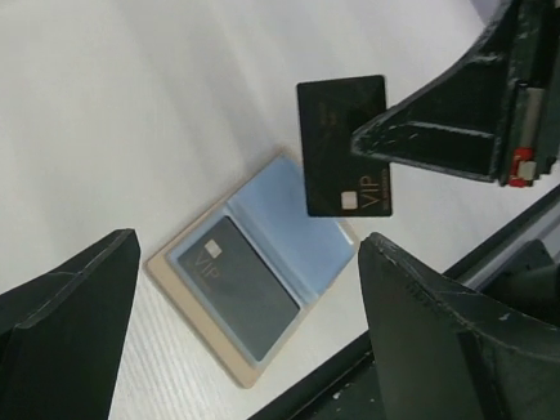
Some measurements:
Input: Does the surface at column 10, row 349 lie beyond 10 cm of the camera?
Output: no
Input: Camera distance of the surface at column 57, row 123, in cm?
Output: approx. 30.4 cm
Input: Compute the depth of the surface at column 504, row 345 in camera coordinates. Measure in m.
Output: approx. 0.076 m
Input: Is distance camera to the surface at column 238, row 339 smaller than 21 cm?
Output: no
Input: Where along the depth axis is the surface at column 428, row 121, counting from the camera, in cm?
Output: approx. 27.8 cm
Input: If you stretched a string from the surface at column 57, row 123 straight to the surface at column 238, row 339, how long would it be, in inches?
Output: approx. 7.1 in
